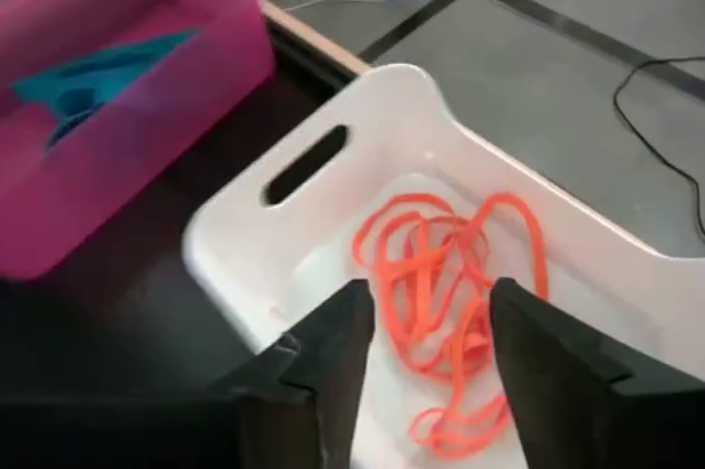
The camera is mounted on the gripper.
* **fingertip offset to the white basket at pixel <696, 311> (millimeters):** 98 right, 27 down, 39 forward
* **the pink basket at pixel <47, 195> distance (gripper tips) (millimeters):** 258
